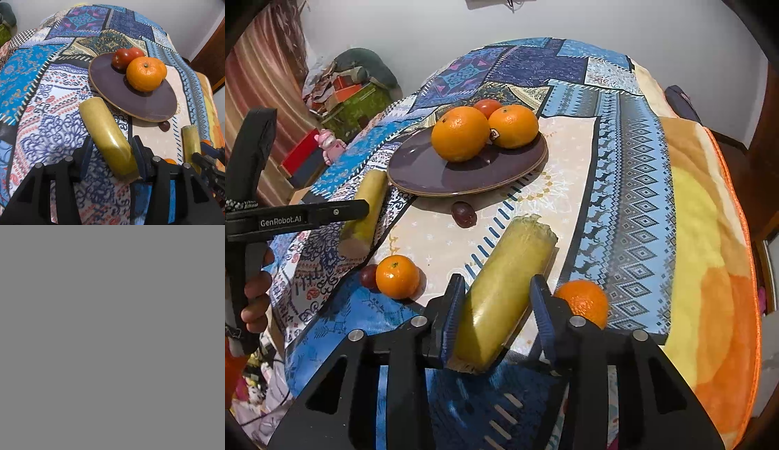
The small orange @ <397, 276> appears at a camera distance of 0.138 metres.
Comparing how far the counter @ <634, 194> and the red tomato @ <488, 106> are from the camera, the nearer is the counter.
From the viewpoint of this photo, the rough-skinned mandarin @ <583, 301> is 0.103 metres away.
In the real scene, the dark red grape @ <369, 276> and the small orange @ <397, 276> are separated by 0.032 metres, point to point.
A straight line from the rough-skinned mandarin @ <583, 301> to the red tomato @ <488, 106> would be 0.260 metres long.
